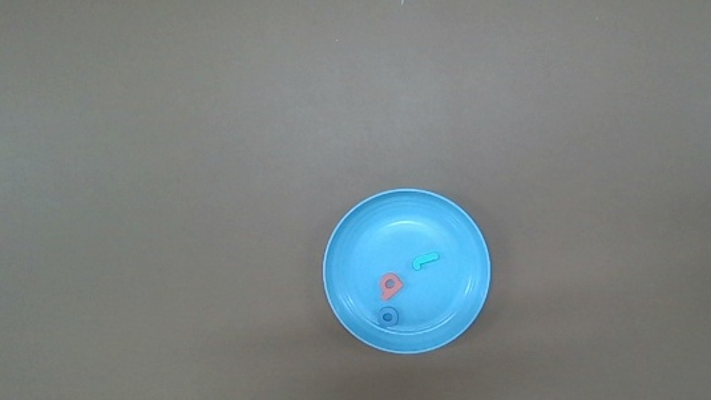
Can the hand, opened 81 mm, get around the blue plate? no
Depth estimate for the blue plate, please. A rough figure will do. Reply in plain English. 626 mm or so.
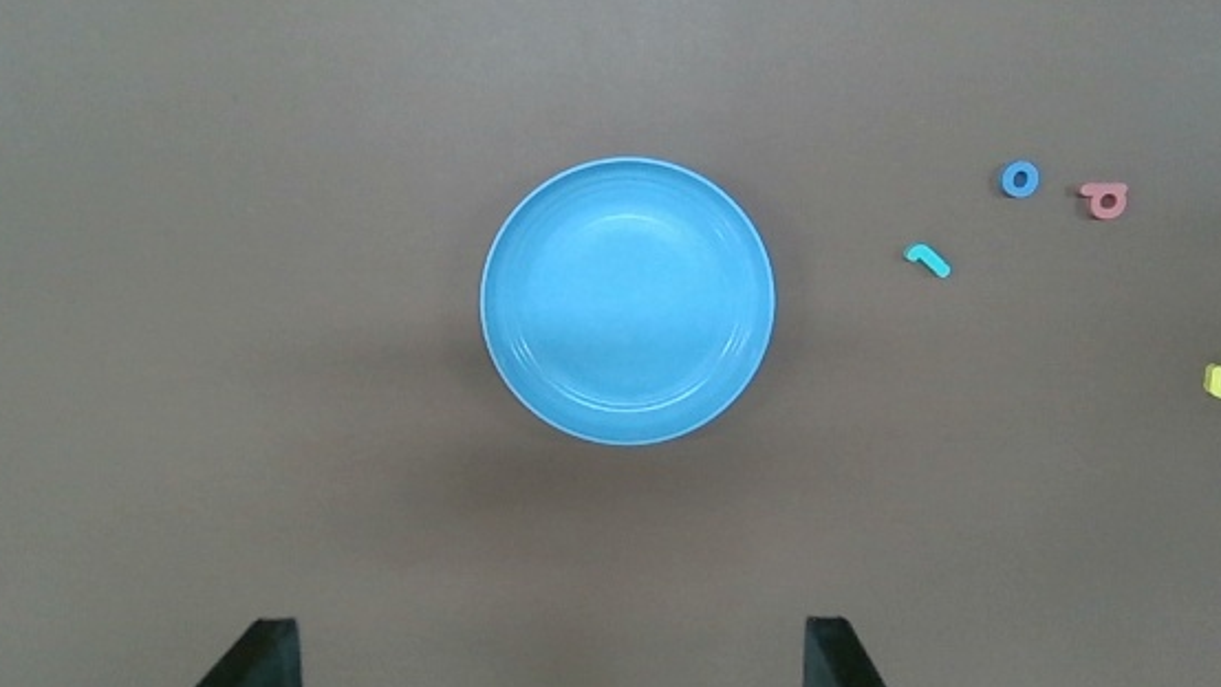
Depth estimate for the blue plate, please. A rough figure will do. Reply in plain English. 589 mm or so.
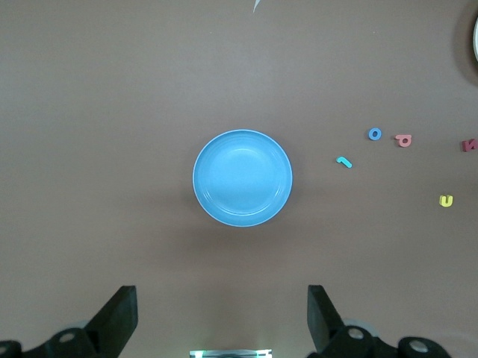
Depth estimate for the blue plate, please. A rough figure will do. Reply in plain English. 590 mm or so.
